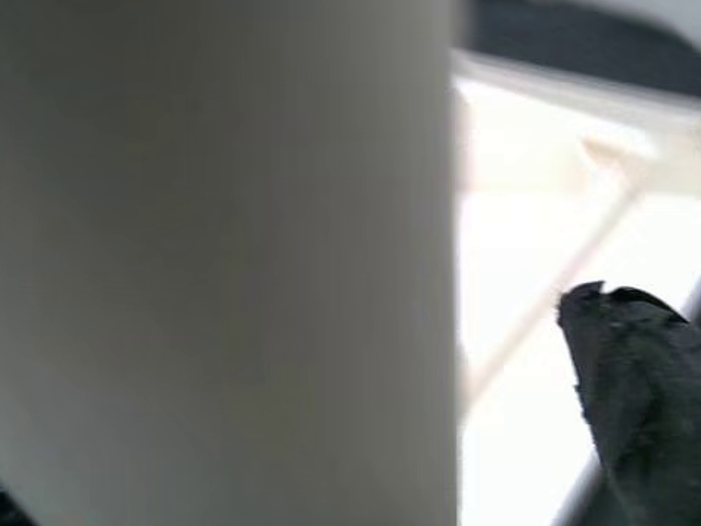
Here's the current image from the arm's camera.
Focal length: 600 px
Pixel (220,176) has a depth from the camera of 52 millimeters.
The estimated depth of pixel (647,385) from the camera is 76 millimeters.
The estimated depth of the white leg seen at (153,217) from the camera is 53 millimeters.
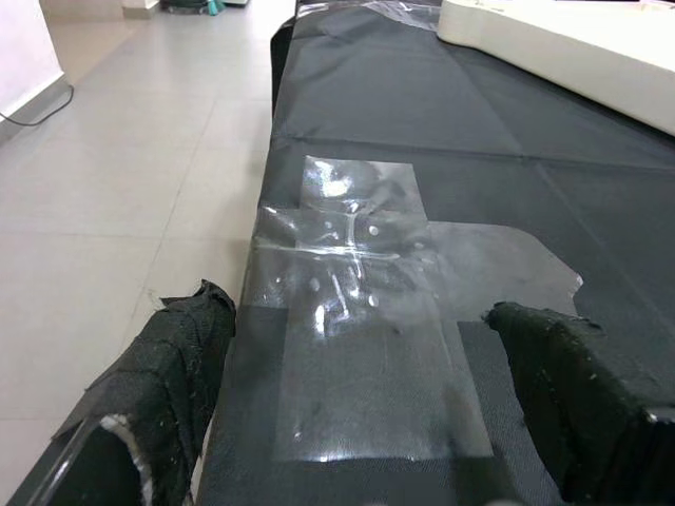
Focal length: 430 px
Pixel (321,306) has a depth from the camera of 150 millimeters.
The estimated depth of pixel (428,193) from the camera is 212 millimeters.
The estimated depth of pixel (499,255) from the camera is 179 millimeters.
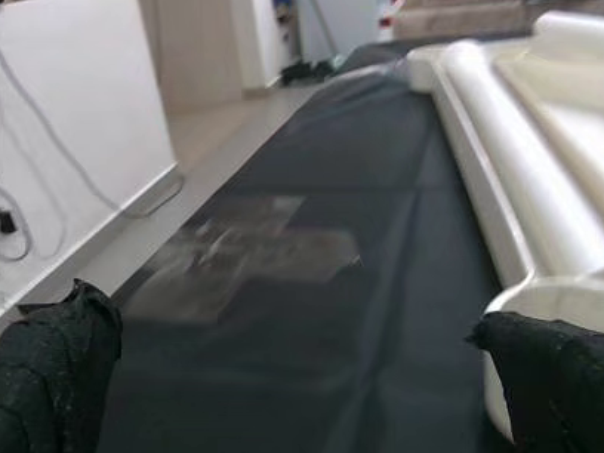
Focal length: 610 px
The corner socket seen at (591,316) has a depth from the camera of 197 millimeters.
The estimated depth of pixel (305,215) from the camera is 358 millimeters.
The estimated depth of pixel (401,27) from the camera is 1168 millimeters.
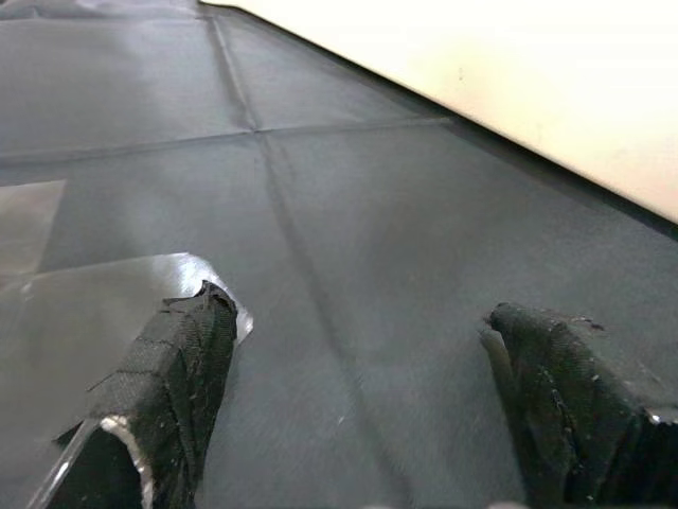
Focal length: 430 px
Pixel (403,70) has a depth from the camera of 229 millimeters.
The estimated depth of pixel (45,167) from the camera is 175 millimeters.
The estimated depth of pixel (584,338) from the camera is 74 millimeters.
